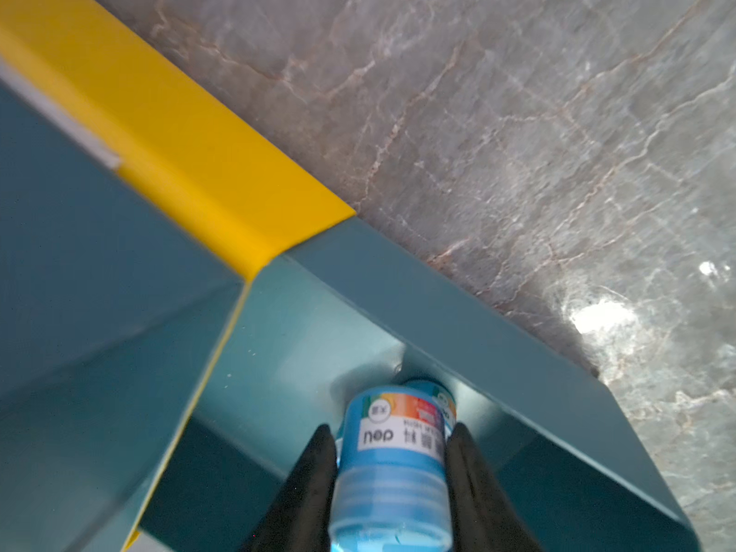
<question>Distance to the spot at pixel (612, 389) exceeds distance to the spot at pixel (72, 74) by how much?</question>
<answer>Something like 46 mm.</answer>
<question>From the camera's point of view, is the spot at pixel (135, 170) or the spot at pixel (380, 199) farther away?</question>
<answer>The spot at pixel (380, 199) is farther.</answer>
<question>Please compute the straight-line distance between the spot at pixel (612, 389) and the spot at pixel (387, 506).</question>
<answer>Just about 129 mm.</answer>
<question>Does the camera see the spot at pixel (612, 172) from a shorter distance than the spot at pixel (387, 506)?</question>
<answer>No</answer>
